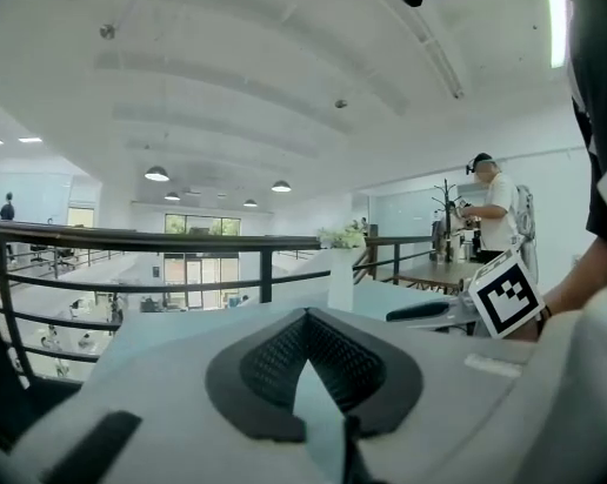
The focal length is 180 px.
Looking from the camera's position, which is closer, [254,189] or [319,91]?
[319,91]

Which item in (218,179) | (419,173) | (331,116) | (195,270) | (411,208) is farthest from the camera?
(195,270)

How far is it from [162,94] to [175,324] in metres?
4.261

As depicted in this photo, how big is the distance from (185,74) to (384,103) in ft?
12.092

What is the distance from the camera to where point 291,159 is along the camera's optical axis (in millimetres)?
5148

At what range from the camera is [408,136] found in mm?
2946

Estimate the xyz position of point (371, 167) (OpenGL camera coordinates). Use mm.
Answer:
(1566, 1699, -3732)

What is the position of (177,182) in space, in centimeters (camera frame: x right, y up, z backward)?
(-423.0, 190.4, -499.4)

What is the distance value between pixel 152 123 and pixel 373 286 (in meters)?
5.206

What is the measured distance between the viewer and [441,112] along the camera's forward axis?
2337 mm

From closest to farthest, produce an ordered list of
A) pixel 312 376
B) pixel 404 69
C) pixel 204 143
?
pixel 312 376, pixel 404 69, pixel 204 143

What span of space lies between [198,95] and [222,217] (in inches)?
155.07

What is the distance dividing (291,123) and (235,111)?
1.297m

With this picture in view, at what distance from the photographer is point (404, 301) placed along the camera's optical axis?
2.394ft

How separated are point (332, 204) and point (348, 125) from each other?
2.123m

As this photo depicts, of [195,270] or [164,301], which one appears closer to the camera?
[164,301]

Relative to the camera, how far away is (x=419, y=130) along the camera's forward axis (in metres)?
2.752

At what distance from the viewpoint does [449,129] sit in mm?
2289

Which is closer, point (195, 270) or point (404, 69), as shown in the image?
point (404, 69)

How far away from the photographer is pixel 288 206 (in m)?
6.225

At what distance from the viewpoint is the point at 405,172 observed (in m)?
3.092

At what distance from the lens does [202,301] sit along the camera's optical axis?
6.732 m

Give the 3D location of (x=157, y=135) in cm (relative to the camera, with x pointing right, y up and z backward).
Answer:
(-369.6, 258.2, -323.3)
